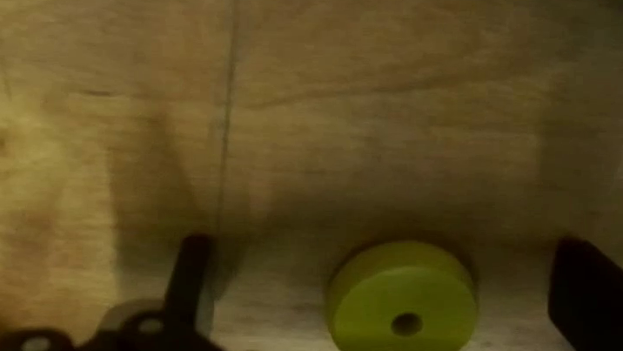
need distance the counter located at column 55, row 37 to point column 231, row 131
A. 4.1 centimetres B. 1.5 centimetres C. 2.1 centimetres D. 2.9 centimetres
A. 4.1 centimetres
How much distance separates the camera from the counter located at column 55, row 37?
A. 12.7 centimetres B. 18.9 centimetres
A. 12.7 centimetres
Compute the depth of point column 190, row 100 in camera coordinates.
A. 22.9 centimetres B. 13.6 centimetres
B. 13.6 centimetres
